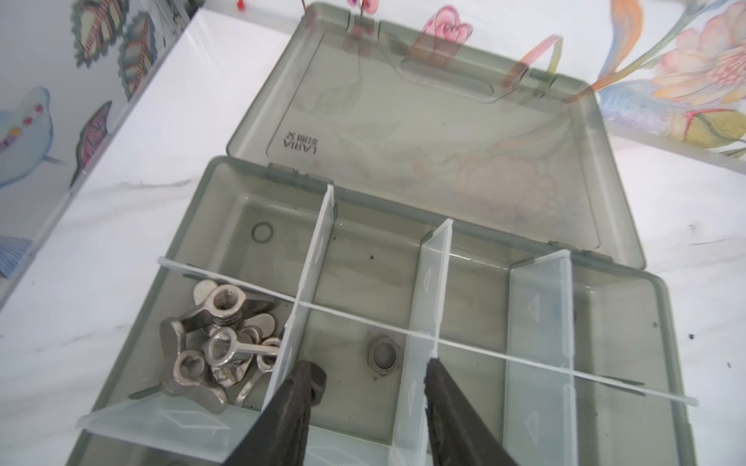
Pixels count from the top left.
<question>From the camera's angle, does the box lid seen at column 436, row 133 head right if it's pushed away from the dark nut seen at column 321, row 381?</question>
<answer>yes</answer>
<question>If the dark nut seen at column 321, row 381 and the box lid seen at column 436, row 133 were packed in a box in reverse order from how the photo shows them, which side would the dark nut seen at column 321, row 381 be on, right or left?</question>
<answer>right</answer>
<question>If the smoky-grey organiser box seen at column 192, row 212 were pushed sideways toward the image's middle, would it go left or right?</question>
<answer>right</answer>
